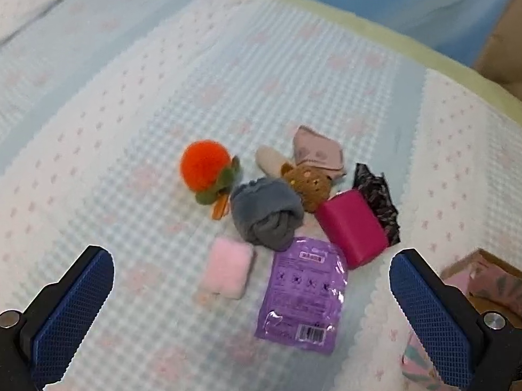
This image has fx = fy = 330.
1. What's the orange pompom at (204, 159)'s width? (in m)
0.068 m.
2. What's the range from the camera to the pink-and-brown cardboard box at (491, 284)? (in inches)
13.6 in.
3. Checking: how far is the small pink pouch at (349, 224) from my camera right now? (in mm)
418 mm.
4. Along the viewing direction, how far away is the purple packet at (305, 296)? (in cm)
40.1 cm.
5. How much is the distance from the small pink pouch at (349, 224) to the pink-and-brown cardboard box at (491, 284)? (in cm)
23.5 cm.
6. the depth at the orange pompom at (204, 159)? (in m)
0.418 m.
